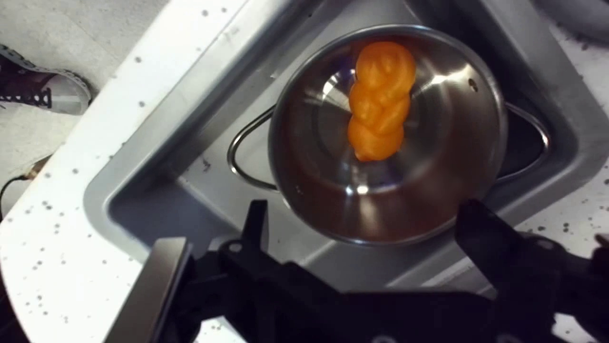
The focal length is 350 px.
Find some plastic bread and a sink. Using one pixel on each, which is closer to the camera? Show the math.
Plastic bread: at (380, 102), depth ≈ 18.2 cm
Sink: at (156, 204), depth ≈ 25.0 cm
Depths: 18.2 < 25.0
Closer: plastic bread
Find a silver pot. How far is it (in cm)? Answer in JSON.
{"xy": [442, 157], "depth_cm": 20.2}
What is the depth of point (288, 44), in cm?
23.0
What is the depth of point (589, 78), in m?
0.169
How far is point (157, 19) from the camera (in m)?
0.166
